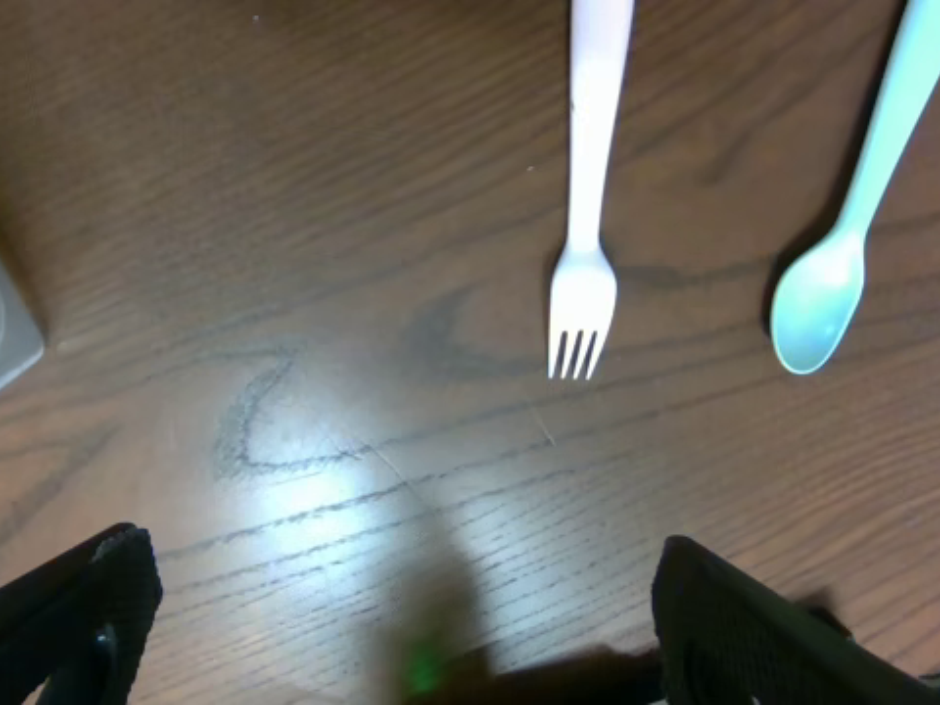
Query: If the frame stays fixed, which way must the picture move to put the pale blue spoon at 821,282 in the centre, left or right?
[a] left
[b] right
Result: [a] left
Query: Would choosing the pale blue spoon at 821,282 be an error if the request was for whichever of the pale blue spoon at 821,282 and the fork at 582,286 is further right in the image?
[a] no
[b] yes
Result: [a] no
